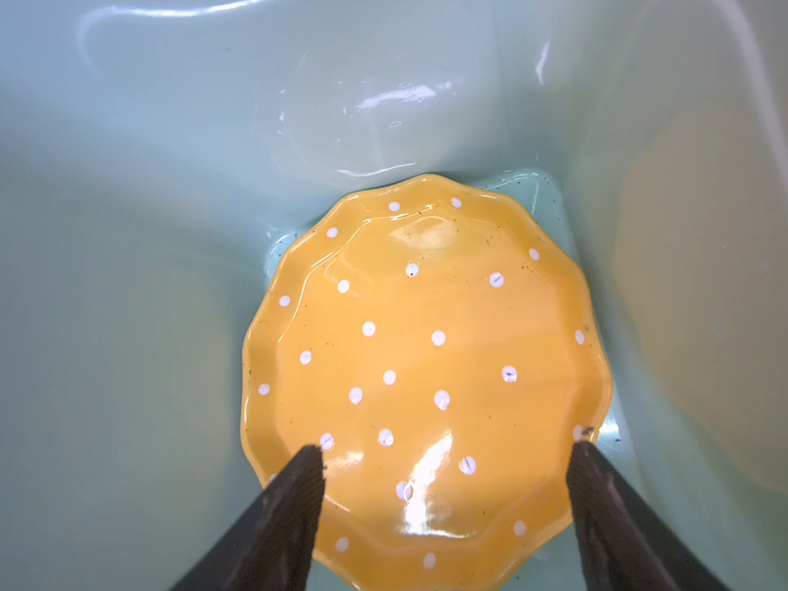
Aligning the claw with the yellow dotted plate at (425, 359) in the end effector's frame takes 9 mm to the left and 57 mm down.
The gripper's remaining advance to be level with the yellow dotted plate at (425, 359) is 99 mm.
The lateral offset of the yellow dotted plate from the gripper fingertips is 9 mm to the left.
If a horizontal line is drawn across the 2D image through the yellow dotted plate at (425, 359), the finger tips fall below it.
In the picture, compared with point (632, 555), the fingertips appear higher.
